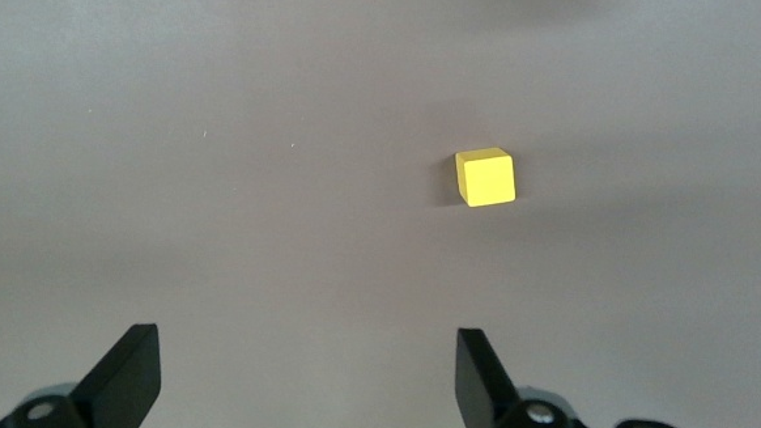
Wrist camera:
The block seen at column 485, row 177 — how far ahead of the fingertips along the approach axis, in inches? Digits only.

14.2

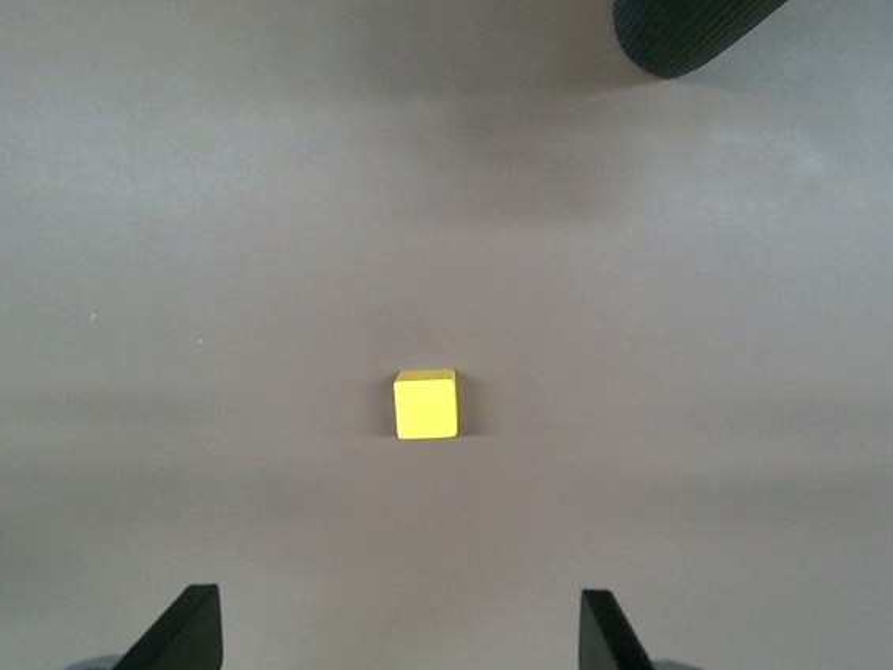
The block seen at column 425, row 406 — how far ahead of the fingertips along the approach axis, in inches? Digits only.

13.5

